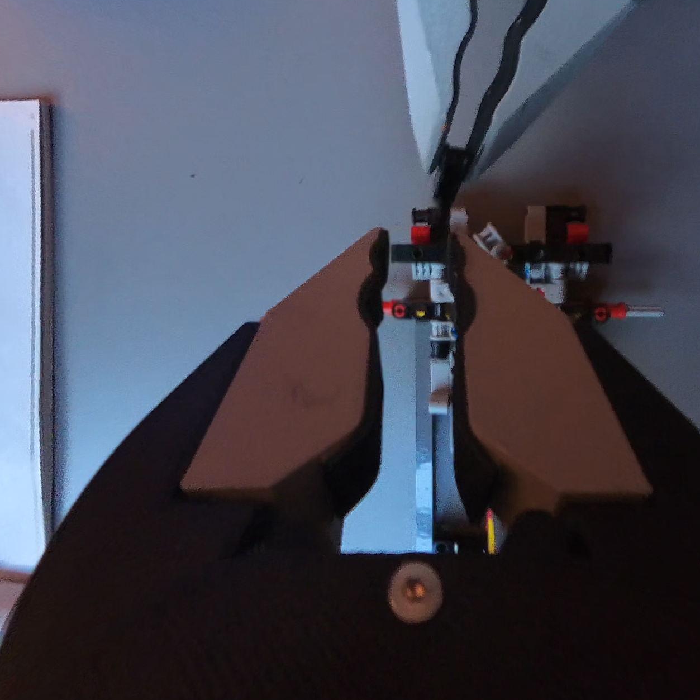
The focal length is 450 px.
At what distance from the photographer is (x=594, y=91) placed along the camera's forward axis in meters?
0.17

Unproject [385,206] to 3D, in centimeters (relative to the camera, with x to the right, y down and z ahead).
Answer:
(1.8, -6.9, 20.4)

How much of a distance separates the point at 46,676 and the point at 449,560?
0.04 metres

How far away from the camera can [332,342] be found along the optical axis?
9.2 cm

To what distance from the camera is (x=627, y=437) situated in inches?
2.68

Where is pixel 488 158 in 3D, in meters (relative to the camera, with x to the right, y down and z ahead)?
(0.043, -0.059, 0.125)

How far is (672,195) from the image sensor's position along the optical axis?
0.546ft

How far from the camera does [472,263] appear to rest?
0.357 feet

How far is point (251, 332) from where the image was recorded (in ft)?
0.32

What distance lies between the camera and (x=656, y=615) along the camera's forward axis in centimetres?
4.9

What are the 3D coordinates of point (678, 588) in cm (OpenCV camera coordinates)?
(4.0, 2.8, 5.3)

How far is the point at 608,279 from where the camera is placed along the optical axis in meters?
0.18

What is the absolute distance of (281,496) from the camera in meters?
0.07

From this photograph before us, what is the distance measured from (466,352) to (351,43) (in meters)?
0.18
